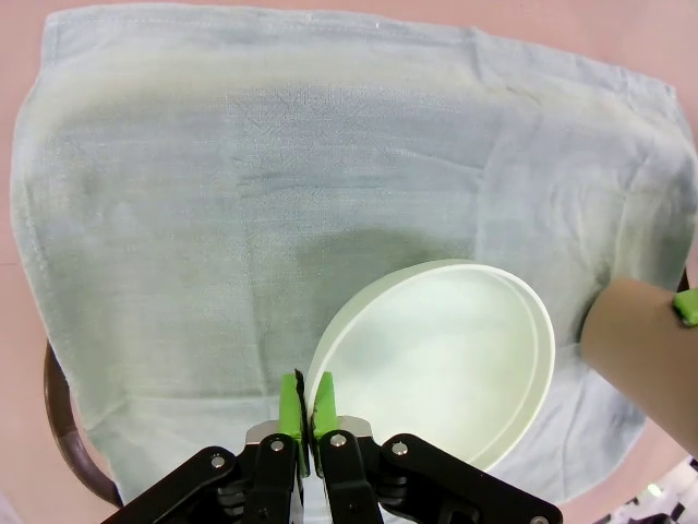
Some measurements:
[request] Need to know if the surface at x=337, y=94 is further from the camera than the surface at x=594, y=318.
[reply] nope
[request] At what distance from the camera does the mint green bowl located at x=436, y=361 appear?
[reply] 173 mm
[request] Which is farther away in this picture, the surface at x=506, y=509 or the surface at x=61, y=337?
[reply] the surface at x=61, y=337
[request] need distance the mint green bowl located at x=436, y=361 to the surface at x=267, y=226
[reply] 96 mm
[request] Tell me the distance from the viewpoint to the surface at x=267, y=226.
[reply] 166 mm
